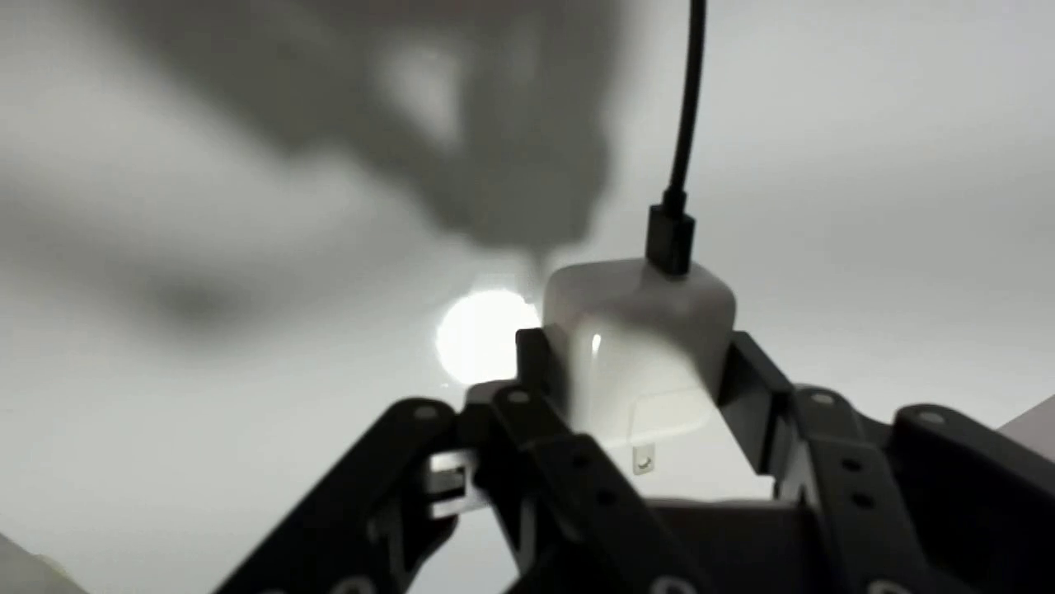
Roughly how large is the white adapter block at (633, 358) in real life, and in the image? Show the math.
Real size ≈ 4.9 cm
Edge pixels: (626, 443), (643, 259)
Apparent size = √((643 − 626)² + (443 − 259)²) = 185 px
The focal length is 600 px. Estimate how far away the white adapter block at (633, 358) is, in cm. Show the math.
Distance from the camera = focal length × real size ÷ apparent size = 600 × 4.9 ÷ 185 = 15.9 cm
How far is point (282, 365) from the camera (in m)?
0.206
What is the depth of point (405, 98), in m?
0.181
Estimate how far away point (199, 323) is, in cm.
19.3
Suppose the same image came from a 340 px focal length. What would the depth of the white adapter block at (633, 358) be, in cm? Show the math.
Distance from the camera = focal length × real size ÷ apparent size = 340 × 4.9 ÷ 185 = 9.0 cm
